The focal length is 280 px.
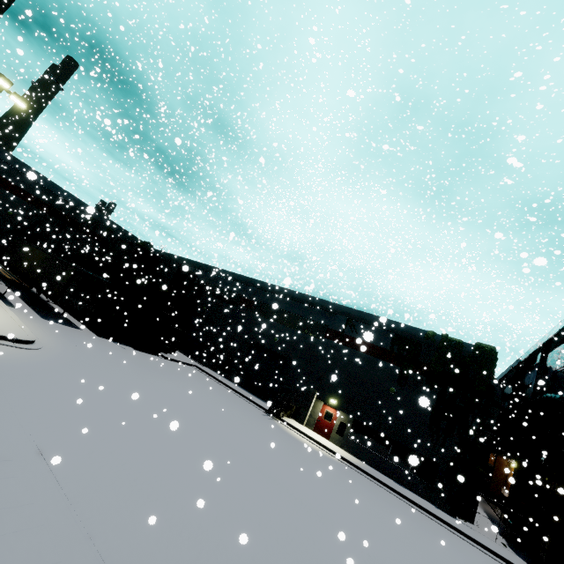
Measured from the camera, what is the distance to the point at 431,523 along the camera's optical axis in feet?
49.4

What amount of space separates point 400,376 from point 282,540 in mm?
16869

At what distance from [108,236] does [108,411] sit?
24.3 m

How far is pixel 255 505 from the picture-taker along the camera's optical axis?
874 cm

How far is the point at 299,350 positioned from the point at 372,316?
7.40m

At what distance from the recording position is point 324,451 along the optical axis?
64.0 feet

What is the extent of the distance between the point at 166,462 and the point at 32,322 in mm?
14104

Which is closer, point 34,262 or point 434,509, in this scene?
point 434,509

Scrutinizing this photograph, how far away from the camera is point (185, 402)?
15641mm

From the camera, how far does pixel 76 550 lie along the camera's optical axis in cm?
477

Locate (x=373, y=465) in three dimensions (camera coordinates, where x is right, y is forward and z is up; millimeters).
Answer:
(6570, 20312, -13235)

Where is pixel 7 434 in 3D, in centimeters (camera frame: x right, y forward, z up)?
(-654, 672, -362)

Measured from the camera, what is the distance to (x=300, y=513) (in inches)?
378

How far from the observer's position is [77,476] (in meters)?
6.44

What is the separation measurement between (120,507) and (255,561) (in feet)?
10.8

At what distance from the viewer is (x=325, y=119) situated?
14.9m

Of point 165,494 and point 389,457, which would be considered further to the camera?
point 389,457

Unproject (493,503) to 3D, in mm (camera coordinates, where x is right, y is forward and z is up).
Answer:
(22944, 30656, -24094)

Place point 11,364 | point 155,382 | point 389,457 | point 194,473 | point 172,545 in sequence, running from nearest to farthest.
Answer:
point 172,545
point 194,473
point 11,364
point 155,382
point 389,457

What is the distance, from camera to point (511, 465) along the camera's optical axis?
43875 millimetres

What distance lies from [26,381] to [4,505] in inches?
240

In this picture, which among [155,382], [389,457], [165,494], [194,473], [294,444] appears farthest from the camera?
[389,457]

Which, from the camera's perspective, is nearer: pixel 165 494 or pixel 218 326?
pixel 165 494
